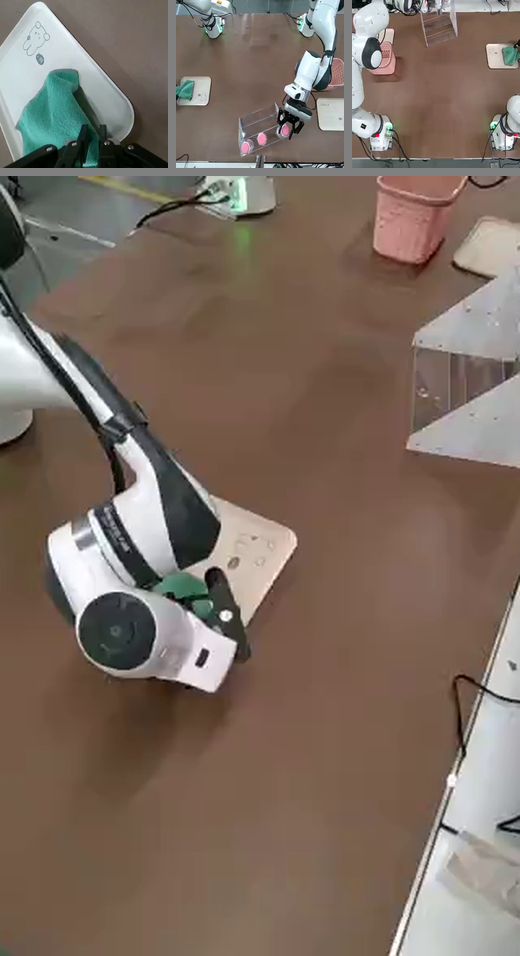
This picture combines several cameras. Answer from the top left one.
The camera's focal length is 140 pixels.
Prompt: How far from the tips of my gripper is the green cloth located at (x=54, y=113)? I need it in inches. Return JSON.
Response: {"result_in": 2.4}

